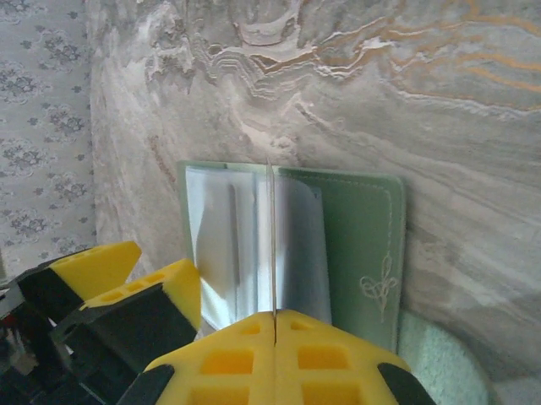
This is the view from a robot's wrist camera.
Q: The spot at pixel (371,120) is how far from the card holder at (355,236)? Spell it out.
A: Four centimetres
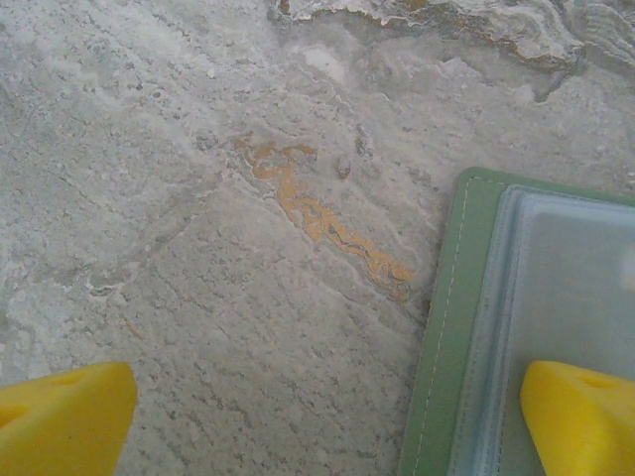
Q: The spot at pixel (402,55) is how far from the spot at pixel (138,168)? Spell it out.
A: Ten centimetres
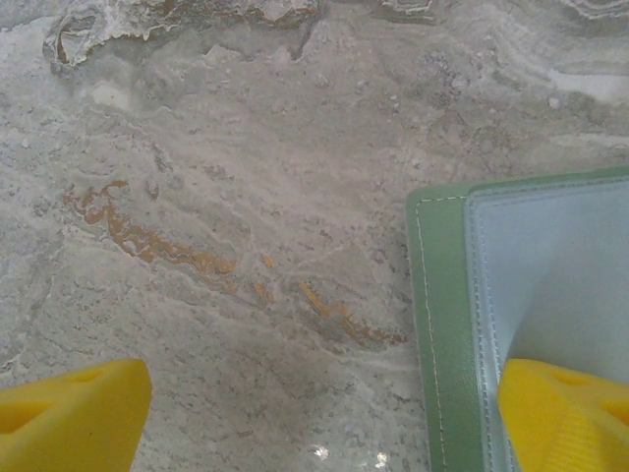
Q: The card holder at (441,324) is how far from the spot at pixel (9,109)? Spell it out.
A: Seventeen centimetres
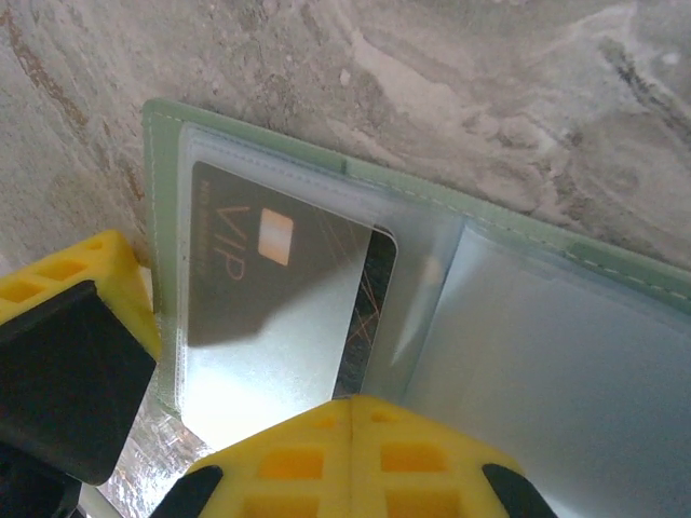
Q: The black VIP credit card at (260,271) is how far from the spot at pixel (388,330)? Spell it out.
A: Four centimetres
